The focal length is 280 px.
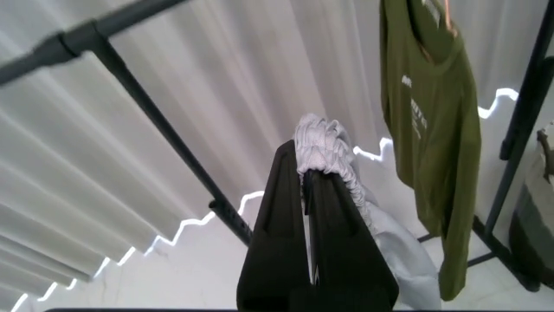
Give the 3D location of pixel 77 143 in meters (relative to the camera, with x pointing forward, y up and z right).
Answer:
(1.064, 0.047, -0.756)

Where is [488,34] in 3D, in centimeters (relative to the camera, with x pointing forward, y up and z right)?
(121.6, 52.8, 92.5)

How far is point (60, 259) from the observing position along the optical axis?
1.405 meters

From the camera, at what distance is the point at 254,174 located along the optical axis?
1.432 m

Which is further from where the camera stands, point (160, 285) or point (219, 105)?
point (160, 285)

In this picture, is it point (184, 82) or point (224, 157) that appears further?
point (224, 157)

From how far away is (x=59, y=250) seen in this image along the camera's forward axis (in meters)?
1.375

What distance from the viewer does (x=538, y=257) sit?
850mm

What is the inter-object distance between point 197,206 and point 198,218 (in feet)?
0.332

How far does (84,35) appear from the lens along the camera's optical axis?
0.337m

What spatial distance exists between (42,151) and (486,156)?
1852 mm

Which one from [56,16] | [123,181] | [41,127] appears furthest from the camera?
[123,181]

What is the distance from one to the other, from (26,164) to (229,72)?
84.2cm

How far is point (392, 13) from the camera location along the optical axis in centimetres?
48.3

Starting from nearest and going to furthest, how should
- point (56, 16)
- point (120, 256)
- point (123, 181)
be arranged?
point (56, 16)
point (123, 181)
point (120, 256)

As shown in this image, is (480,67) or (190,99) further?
(480,67)

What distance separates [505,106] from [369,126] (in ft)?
2.415

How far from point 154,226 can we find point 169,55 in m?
0.910

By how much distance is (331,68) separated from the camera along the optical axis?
45.45 inches

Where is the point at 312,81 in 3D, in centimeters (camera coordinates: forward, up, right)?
(116.8, 30.6, 15.4)

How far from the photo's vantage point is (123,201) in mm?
1293

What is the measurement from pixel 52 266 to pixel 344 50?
5.736 ft

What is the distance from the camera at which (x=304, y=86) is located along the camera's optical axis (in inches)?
46.19
